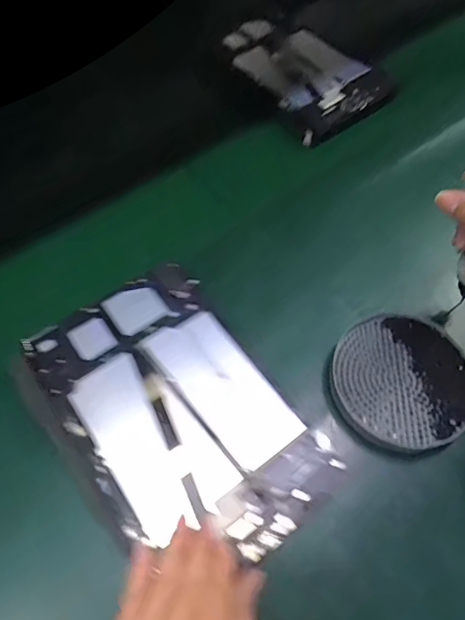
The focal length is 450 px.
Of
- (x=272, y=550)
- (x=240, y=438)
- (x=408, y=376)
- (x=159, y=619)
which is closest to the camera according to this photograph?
(x=159, y=619)

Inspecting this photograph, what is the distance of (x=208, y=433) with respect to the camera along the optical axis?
1.123 ft

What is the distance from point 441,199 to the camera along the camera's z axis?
0.319m

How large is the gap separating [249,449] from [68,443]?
137mm

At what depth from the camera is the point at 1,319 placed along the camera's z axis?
1.638 feet

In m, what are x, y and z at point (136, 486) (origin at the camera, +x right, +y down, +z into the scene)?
(-0.069, 0.127, 0.323)

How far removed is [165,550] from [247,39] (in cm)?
61.0

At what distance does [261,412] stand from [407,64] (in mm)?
1393

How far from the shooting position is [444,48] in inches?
48.25

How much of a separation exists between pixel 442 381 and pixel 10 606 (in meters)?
0.357

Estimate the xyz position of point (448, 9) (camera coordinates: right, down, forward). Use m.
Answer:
(0.554, -0.772, 1.150)

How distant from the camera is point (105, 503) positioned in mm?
320

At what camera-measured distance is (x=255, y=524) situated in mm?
308

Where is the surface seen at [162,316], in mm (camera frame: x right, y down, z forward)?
(-61, 5, 392)

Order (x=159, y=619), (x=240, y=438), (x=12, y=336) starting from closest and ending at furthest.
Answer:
(x=159, y=619)
(x=240, y=438)
(x=12, y=336)

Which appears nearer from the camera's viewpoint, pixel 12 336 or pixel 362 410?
pixel 362 410

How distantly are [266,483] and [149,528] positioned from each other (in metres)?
0.086

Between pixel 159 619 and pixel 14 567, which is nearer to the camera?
pixel 159 619

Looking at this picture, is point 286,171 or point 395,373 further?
point 286,171

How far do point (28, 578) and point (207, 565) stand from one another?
0.132 metres

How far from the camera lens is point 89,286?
525mm

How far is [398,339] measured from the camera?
1.278 ft

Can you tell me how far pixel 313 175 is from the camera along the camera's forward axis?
0.530 metres
